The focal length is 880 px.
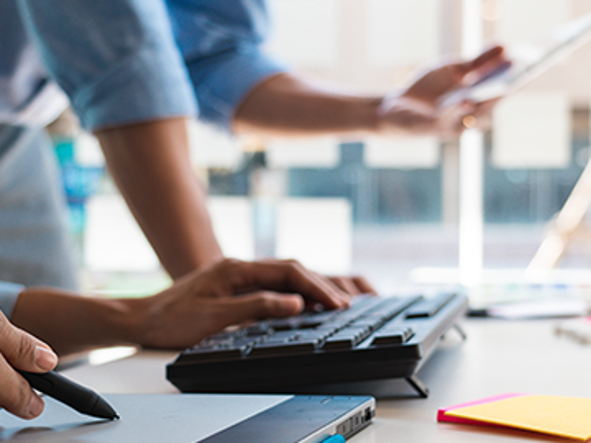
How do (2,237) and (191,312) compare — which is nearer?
(191,312)

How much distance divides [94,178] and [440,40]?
948 mm

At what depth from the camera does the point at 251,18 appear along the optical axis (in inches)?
53.3

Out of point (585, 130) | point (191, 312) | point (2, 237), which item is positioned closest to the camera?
point (191, 312)

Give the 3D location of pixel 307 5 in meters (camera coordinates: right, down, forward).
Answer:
(0.03, -0.53, 2.16)

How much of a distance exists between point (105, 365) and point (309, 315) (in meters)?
0.18

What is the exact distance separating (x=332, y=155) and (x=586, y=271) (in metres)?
0.67

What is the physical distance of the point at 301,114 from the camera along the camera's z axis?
4.43 ft

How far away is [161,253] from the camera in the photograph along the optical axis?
1000 millimetres

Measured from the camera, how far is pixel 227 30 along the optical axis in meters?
1.35

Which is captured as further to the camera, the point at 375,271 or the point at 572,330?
the point at 375,271

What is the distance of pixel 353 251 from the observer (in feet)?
7.27

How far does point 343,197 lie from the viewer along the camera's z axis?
2213 mm

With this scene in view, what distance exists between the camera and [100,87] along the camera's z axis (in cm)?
95

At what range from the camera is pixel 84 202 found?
2257mm

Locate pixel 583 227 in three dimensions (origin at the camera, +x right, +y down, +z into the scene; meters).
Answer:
(0.67, 0.01, 2.04)

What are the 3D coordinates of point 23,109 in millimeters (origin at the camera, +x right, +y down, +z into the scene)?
(-365, -151, 1190)

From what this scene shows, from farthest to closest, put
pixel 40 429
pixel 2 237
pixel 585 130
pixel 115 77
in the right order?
pixel 585 130 → pixel 2 237 → pixel 115 77 → pixel 40 429

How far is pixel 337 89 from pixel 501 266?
853mm

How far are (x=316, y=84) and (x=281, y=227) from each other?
834mm

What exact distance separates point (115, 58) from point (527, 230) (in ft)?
4.71

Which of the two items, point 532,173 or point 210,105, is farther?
point 532,173

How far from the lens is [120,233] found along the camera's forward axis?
2.22m
